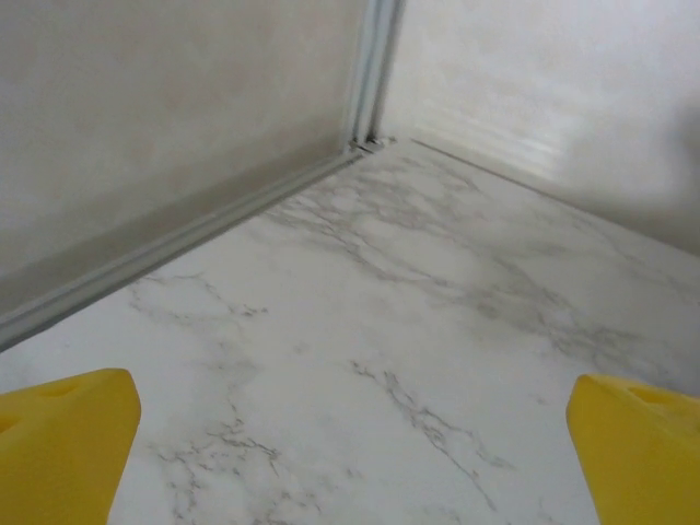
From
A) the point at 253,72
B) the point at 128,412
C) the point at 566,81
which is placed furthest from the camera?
the point at 566,81

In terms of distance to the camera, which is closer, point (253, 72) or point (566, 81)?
point (253, 72)

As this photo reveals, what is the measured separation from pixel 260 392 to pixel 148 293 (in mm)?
100

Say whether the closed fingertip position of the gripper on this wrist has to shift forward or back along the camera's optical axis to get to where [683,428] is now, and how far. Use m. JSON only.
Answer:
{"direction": "back", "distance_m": 0.028}

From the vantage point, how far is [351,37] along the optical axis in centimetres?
47.0

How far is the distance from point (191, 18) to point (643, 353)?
0.388 metres

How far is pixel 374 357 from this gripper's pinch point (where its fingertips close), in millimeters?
160

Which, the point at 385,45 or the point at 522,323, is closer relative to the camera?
the point at 522,323

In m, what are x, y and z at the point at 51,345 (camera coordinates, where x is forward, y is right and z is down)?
(0.223, -0.156, 0.044)

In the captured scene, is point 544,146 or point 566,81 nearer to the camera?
point 566,81

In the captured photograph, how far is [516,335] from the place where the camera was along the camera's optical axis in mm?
285

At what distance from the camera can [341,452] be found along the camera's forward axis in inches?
8.00

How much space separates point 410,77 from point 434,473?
1.444 ft

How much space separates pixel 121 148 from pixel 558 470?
331 millimetres

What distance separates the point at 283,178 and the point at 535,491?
340 millimetres

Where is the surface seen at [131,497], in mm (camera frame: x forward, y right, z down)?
(174, -89, 97)

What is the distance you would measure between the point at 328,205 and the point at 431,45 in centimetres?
24.1

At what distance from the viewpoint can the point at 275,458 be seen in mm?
195

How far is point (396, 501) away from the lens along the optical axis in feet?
0.621

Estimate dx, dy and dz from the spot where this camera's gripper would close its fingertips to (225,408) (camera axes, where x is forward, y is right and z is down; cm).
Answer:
(11.6, -6.2, 4.3)

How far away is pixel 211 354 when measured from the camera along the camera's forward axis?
9.24 inches

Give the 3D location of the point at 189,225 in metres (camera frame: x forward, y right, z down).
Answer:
(0.338, -0.126, -0.027)

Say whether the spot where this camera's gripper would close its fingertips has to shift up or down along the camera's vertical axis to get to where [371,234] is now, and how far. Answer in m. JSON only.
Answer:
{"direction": "up", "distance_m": 0.051}

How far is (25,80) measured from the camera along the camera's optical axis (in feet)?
0.750

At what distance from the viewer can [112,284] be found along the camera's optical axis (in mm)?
267

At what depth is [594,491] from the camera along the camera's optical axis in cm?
8.5

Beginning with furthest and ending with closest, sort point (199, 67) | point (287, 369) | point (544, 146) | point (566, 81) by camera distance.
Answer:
point (544, 146) > point (566, 81) > point (199, 67) > point (287, 369)
